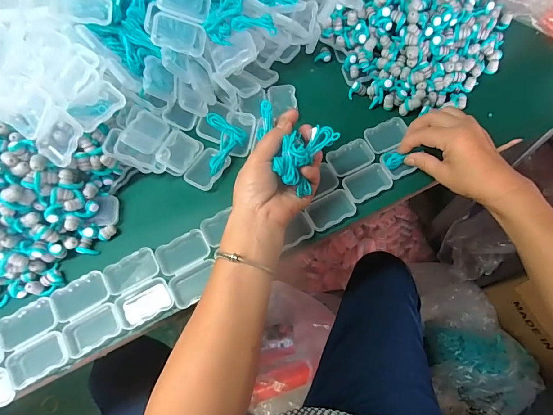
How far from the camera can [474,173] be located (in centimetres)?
33.2

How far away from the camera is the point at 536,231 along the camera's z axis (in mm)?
301

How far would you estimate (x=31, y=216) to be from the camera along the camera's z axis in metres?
0.387

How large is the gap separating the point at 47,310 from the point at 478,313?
1.070 meters

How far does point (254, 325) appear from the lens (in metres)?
0.295

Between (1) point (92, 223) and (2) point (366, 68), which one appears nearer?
(1) point (92, 223)

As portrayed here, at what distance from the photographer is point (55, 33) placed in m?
0.392

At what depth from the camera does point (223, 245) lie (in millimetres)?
319

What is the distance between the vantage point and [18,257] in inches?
15.06

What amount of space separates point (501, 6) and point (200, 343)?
1.995 feet

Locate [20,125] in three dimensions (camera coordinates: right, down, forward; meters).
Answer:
(-0.257, -0.081, 0.382)

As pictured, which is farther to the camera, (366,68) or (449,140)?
(366,68)

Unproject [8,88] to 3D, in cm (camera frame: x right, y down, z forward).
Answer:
(-26.6, -11.8, 38.3)

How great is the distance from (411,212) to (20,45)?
965 millimetres

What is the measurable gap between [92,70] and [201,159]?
0.138m

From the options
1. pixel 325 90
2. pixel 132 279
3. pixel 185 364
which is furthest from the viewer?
pixel 325 90

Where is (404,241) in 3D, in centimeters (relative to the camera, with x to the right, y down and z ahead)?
(41.2, 11.1, 103.8)

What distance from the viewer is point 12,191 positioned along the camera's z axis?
1.221 ft

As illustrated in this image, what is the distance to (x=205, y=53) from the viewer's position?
1.423 feet

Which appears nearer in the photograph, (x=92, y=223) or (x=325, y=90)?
(x=92, y=223)

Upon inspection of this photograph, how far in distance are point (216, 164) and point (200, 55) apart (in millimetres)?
126

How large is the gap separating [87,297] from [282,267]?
634mm

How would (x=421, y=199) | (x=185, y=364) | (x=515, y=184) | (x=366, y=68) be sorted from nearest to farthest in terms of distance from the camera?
1. (x=185, y=364)
2. (x=515, y=184)
3. (x=366, y=68)
4. (x=421, y=199)
